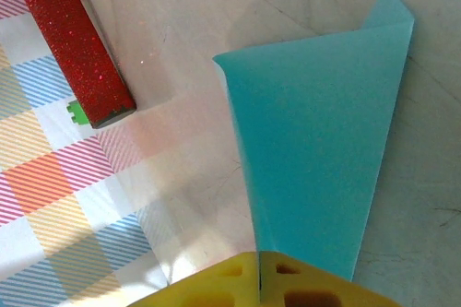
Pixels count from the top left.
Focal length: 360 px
What is the separation between the fingertips and the paper at (318, 144) in cm? No need to be exact.
Answer: About 4 centimeters.
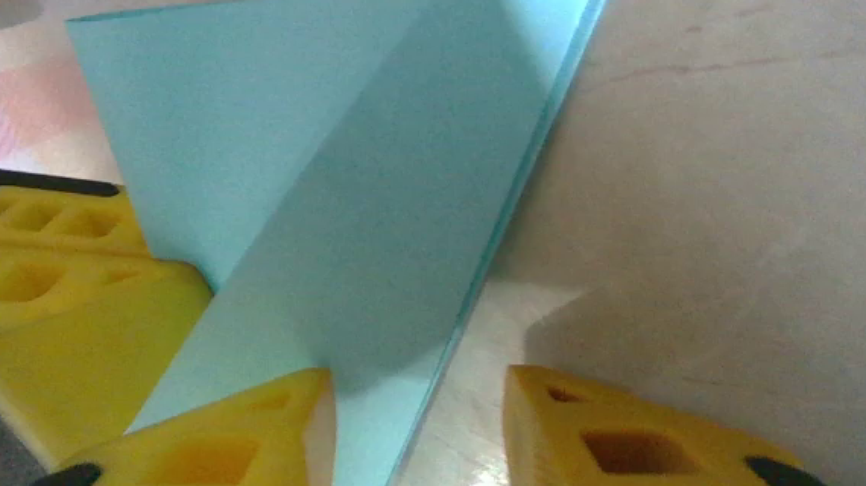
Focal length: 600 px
What is the separation between the fingertips and the plane at (371, 204) in cm? No need to be exact.
Answer: About 3 centimeters.
